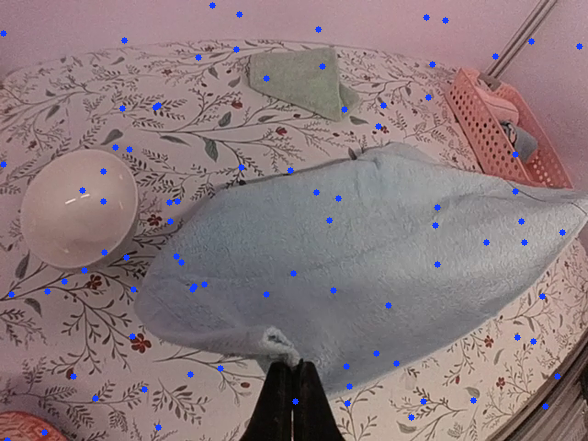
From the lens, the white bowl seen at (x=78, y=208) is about 27cm away.
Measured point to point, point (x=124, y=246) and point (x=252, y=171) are 18cm apart.
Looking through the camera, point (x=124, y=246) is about 24cm away.
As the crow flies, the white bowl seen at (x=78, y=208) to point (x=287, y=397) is 29cm.
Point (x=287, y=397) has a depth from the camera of 7cm.
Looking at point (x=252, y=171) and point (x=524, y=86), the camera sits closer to point (x=252, y=171).
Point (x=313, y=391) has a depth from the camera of 7cm.
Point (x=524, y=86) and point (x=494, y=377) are 76cm apart.
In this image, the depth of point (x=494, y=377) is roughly 31cm.
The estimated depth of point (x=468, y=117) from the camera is 52cm.
